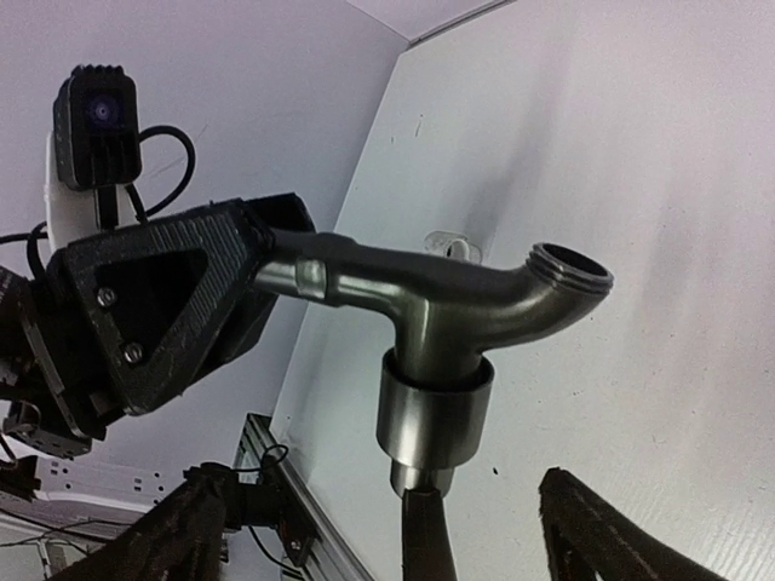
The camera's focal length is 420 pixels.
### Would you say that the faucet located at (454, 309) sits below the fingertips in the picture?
no

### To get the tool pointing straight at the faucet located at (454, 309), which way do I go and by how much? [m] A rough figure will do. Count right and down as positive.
[0.01, -0.04]

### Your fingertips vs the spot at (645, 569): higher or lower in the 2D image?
higher

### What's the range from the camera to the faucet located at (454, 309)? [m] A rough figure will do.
0.09

